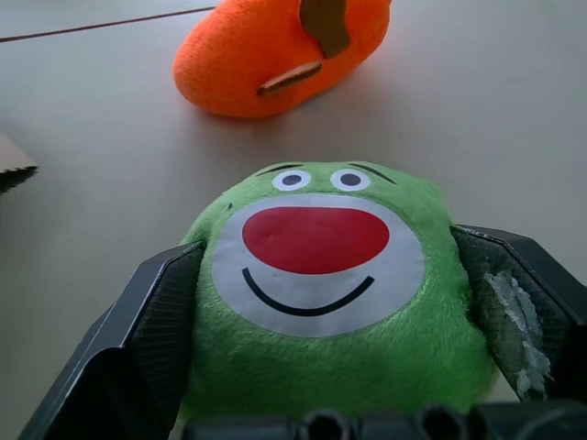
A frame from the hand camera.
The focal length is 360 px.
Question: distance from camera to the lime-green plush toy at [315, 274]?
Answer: 3.2 inches

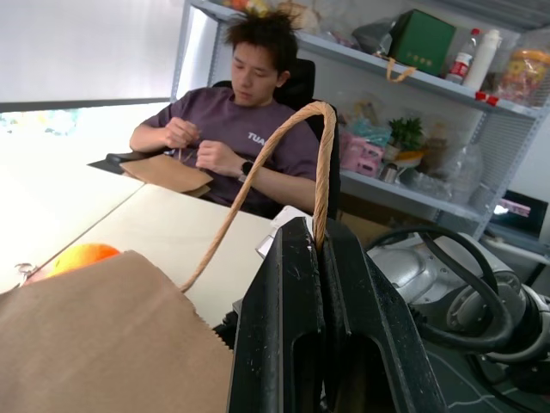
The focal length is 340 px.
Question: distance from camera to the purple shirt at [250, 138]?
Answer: 36.7 inches

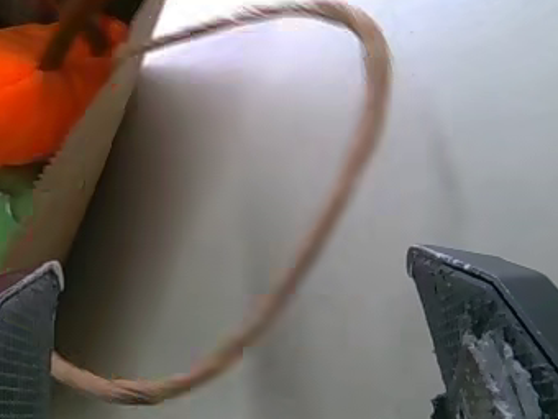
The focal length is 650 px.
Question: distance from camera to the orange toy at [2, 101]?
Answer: 7.6 inches

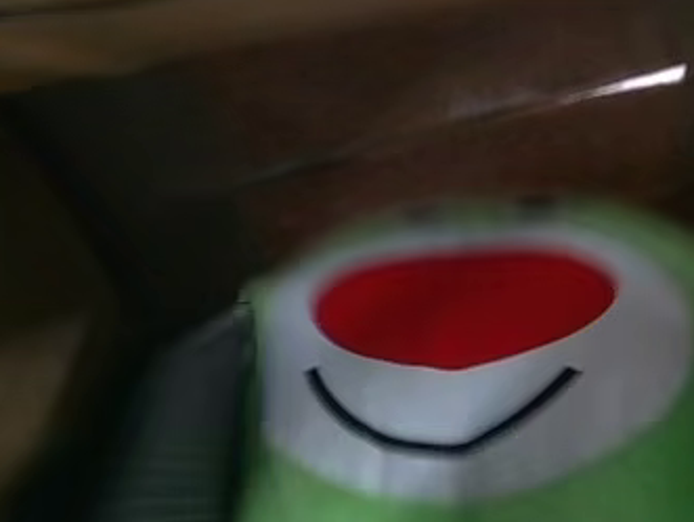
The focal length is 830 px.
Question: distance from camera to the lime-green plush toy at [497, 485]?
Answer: 3.4 inches

